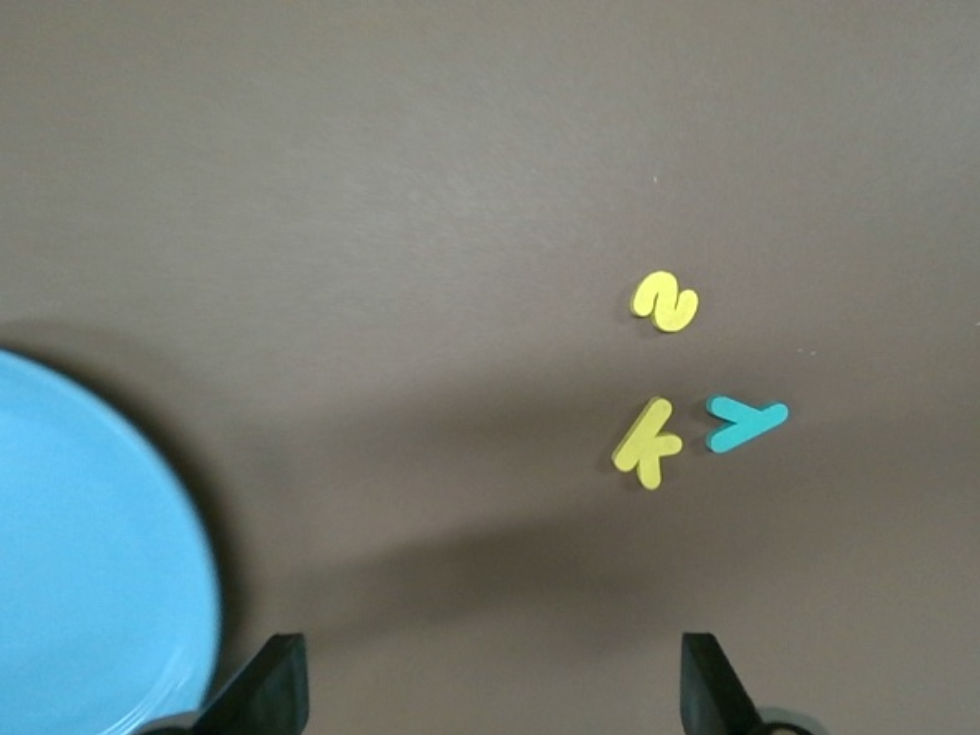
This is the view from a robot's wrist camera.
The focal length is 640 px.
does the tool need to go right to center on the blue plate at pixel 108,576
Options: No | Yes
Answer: No
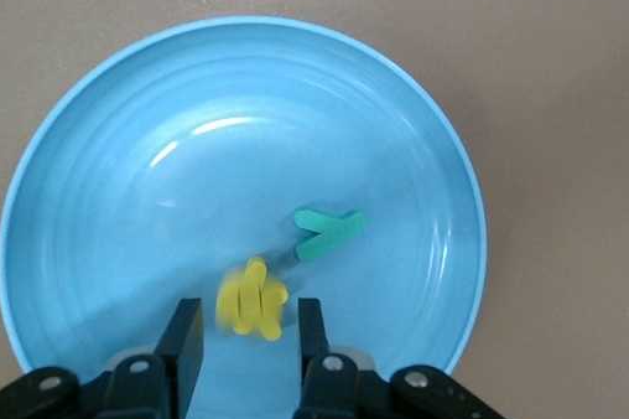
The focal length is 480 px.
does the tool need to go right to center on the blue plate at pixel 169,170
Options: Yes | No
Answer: No
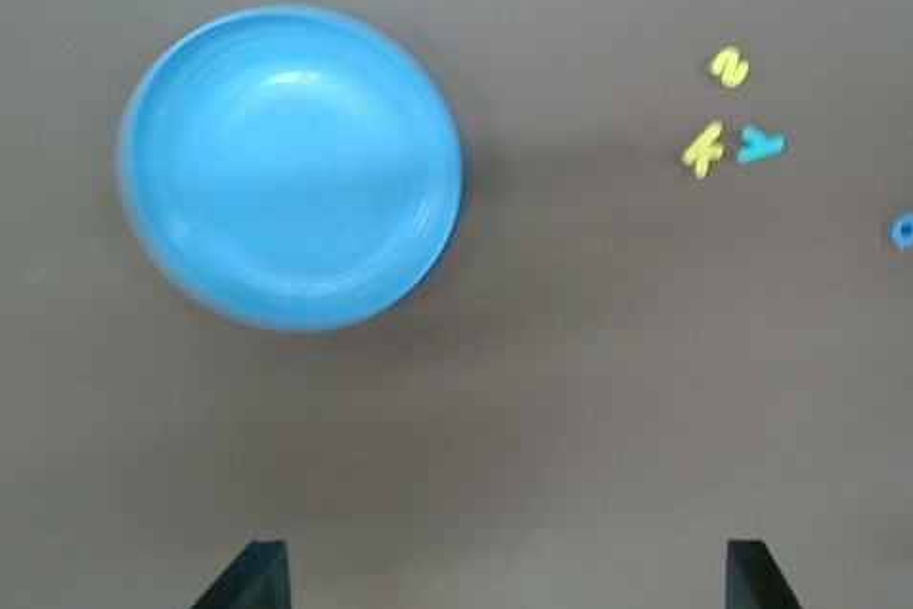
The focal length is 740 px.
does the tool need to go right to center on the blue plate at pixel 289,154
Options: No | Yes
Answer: No
